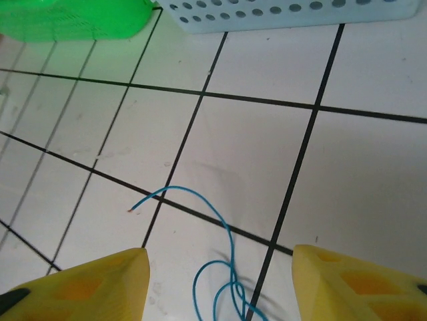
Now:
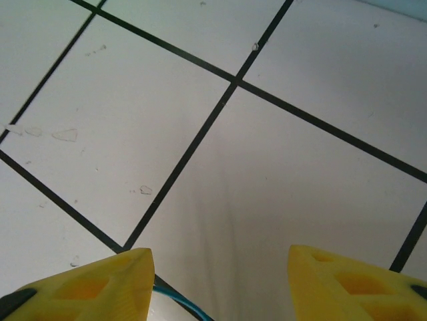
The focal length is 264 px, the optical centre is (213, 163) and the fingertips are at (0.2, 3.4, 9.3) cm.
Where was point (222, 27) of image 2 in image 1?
[191, 69]
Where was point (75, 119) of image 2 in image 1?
[127, 142]
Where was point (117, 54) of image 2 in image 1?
[142, 102]
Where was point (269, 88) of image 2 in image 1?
[221, 91]
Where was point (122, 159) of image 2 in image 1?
[153, 153]
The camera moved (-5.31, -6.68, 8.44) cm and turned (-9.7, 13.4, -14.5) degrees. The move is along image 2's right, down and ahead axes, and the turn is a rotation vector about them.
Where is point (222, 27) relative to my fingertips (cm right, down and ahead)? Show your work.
Same point in image 1: (191, 69)
Lens distortion: small
Corrected for the turn = (191, 69) rotated by (9.7, -13.4, 14.5) degrees = (156, -1)
Parallax in x = 156 - 222 = -66 px
Pixels from centre = 156 - 213 = -57 px
Depth = (focal length · move right - pixels from centre · move ahead) / parallax = (264 · (-5.31) - (-57) · 8.44) / (-66) = (-1401.84 - (-481.08)) / (-66) = -920.76 / (-66) = 14.0 cm
Right of the camera = (x - centre x) · depth / focal length = (222 - 213) · 14.0 / 264 = 0.5 cm
Down from the camera = (y - centre y) · depth / focal length = (27 - 163) · 14.0 / 264 = -7.2 cm
Offset = (right, down, depth) - fingertips = (0.5, -7.2, 14.0) - (0.2, 3.4, 9.3) = (0.3, -10.6, 4.7) cm
Is that point where the fingertips would close? no
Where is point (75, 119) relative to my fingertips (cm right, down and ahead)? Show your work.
Same point in image 1: (127, 142)
Lens distortion: small
Corrected for the turn = (127, 142) rotated by (9.7, -13.4, 14.5) degrees = (63, 58)
Parallax in y = 58 - 119 = -61 px
Pixels from centre = 58 - 163 = -105 px
Depth = (focal length · move down - pixels from centre · move ahead) / parallax = (264 · (-6.68) - (-105) · 8.44) / (-61) = (-1763.52 - (-886.2)) / (-61) = -877.32 / (-61) = 14.4 cm
Right of the camera = (x - centre x) · depth / focal length = (75 - 213) · 14.4 / 264 = -7.5 cm
Down from the camera = (y - centre y) · depth / focal length = (119 - 163) · 14.4 / 264 = -2.4 cm
Offset = (right, down, depth) - fingertips = (-7.5, -2.4, 14.4) - (0.2, 3.4, 9.3) = (-7.7, -5.8, 5.1) cm
Is that point where the fingertips would close? no
